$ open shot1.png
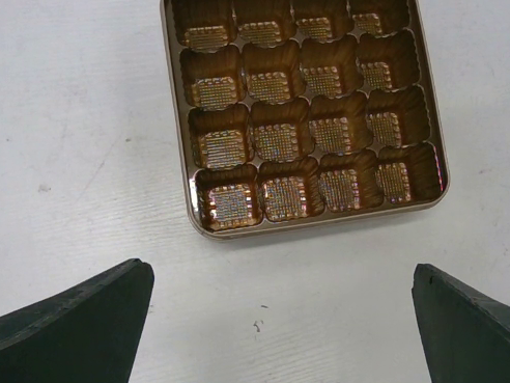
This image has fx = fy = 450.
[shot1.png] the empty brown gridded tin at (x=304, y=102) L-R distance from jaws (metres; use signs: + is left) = -0.010
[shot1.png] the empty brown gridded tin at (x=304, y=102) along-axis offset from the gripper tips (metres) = 0.204
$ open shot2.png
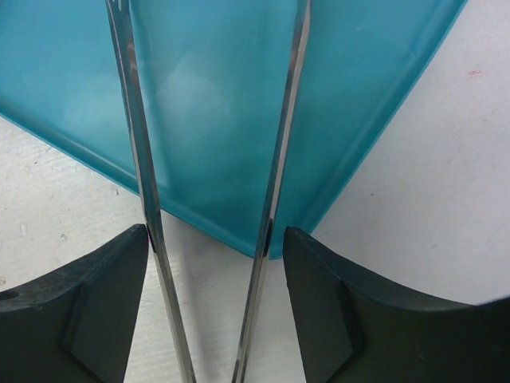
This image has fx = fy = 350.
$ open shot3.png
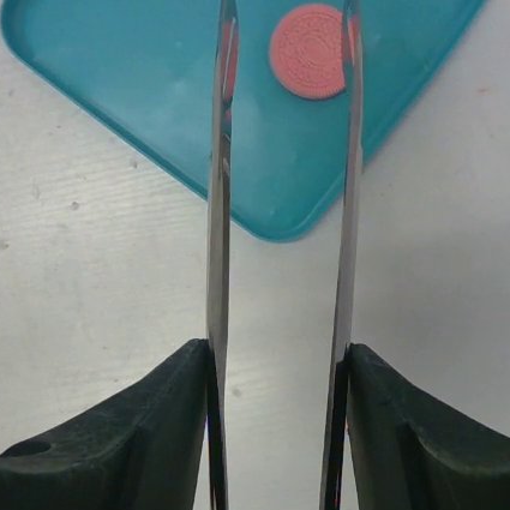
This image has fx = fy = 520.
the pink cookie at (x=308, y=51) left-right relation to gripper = right
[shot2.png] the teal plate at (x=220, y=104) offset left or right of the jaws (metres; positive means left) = -0.003
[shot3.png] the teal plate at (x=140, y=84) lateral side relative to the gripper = left
